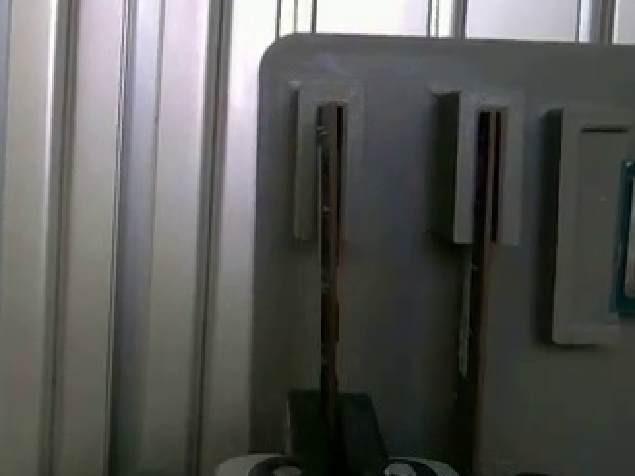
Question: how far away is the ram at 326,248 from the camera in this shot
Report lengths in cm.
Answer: Roughly 18.2 centimeters from the viewpoint.

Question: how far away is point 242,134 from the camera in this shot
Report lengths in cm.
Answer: Roughly 19.4 centimeters from the viewpoint.

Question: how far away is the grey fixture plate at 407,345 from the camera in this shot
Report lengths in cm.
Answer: Roughly 19.5 centimeters from the viewpoint.

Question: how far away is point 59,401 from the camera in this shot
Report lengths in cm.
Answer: Roughly 20.0 centimeters from the viewpoint.

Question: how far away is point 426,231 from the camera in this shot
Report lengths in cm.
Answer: Roughly 19.2 centimeters from the viewpoint.

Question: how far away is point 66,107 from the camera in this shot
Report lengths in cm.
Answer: Roughly 19.1 centimeters from the viewpoint.

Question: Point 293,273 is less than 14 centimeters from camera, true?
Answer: No.

